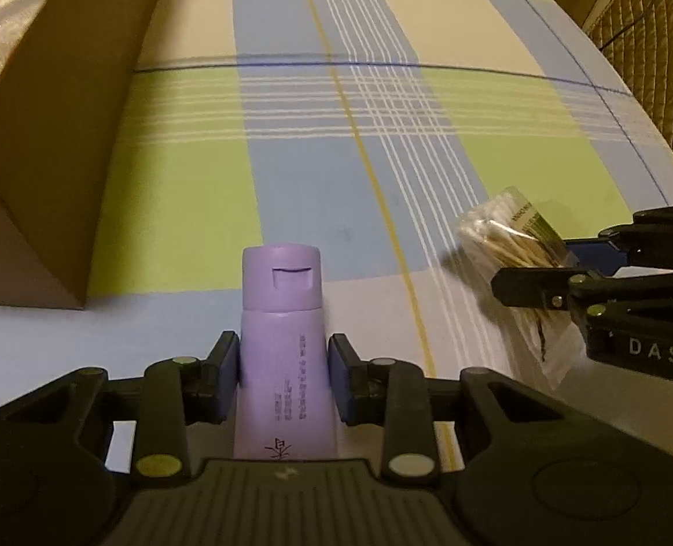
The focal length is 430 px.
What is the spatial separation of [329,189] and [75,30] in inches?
6.10

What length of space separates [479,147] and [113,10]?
24.8 centimetres

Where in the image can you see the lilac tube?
(284, 333)

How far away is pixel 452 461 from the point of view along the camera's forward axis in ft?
0.568

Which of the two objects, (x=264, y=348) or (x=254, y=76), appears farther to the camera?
(x=254, y=76)

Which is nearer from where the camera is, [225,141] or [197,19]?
[225,141]

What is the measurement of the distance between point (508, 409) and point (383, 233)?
0.155 m

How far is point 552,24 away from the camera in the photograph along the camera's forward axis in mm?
412

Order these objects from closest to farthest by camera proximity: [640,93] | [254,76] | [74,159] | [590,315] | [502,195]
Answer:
[590,315]
[74,159]
[502,195]
[254,76]
[640,93]

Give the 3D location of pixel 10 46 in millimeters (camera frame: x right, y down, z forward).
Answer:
(-214, -149, 195)

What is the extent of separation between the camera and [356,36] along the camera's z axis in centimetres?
30.9

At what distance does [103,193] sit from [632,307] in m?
0.247

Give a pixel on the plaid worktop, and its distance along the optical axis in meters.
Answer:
(194, 171), 0.224 meters

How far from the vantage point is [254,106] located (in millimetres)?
255

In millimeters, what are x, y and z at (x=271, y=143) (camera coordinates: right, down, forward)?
(-38, -77, 244)

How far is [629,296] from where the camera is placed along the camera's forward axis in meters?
0.125

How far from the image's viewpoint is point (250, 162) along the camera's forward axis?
0.770 ft

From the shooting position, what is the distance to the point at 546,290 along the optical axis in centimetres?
16.2

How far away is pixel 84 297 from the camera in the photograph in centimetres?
17.5
